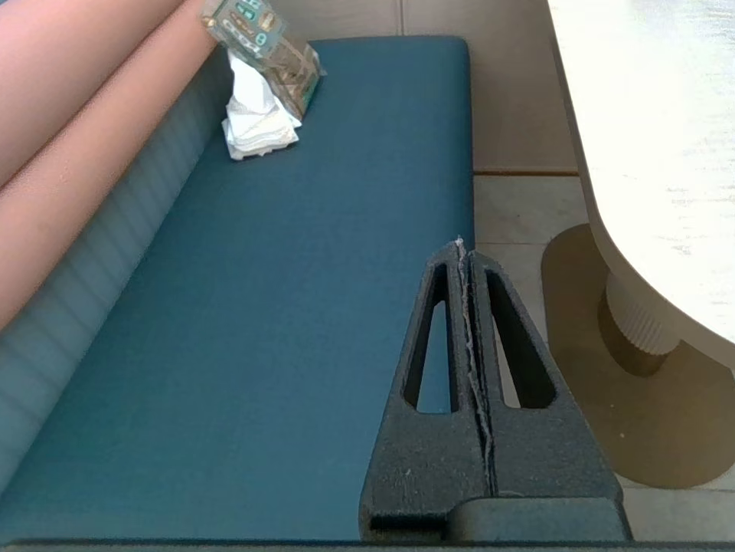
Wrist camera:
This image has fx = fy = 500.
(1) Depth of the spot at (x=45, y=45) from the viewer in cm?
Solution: 62.1
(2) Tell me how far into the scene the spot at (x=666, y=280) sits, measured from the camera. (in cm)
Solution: 30.9
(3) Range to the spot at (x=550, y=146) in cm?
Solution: 161.7
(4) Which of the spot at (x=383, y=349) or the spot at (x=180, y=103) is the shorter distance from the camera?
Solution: spot at (x=383, y=349)
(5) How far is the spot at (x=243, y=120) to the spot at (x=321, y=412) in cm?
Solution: 60.8
